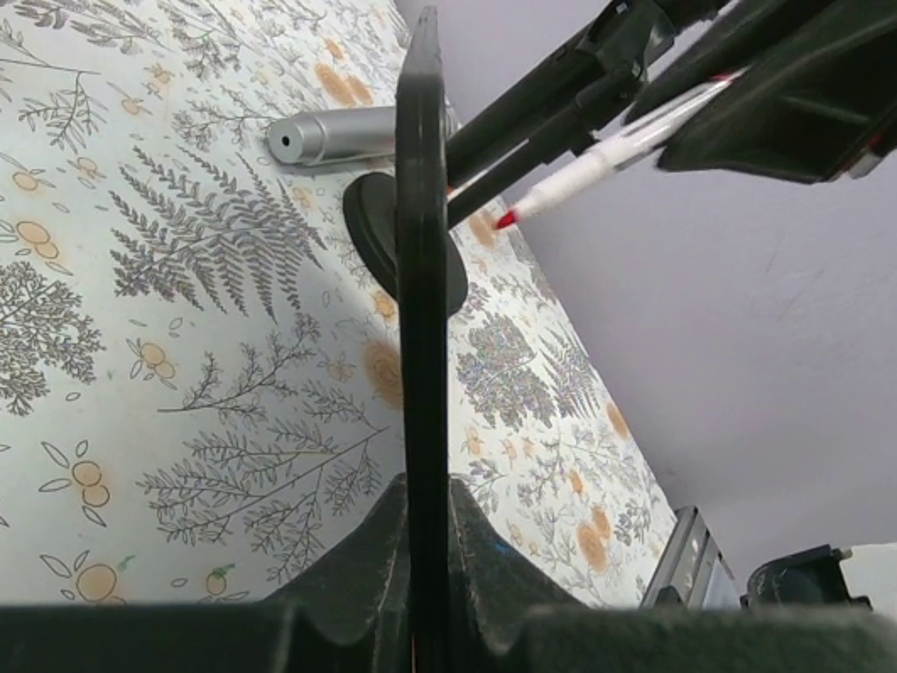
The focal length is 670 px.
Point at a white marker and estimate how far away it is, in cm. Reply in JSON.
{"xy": [647, 134], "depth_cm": 18.3}
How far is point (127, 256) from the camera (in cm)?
27.3
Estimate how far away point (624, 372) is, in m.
0.75
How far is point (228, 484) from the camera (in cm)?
26.2
